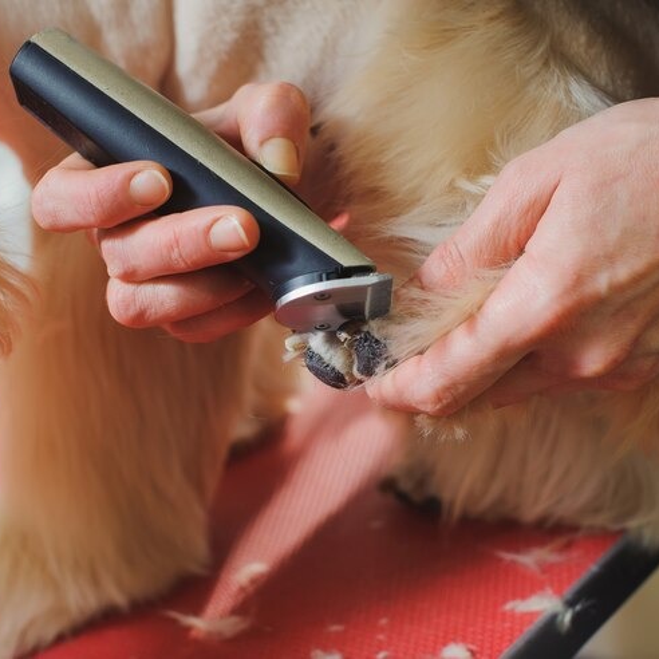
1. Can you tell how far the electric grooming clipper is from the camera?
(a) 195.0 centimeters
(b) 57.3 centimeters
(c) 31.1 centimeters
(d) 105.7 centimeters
b
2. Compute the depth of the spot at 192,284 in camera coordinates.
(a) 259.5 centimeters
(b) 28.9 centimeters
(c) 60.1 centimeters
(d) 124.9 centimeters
c
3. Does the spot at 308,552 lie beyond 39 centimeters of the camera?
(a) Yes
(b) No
a
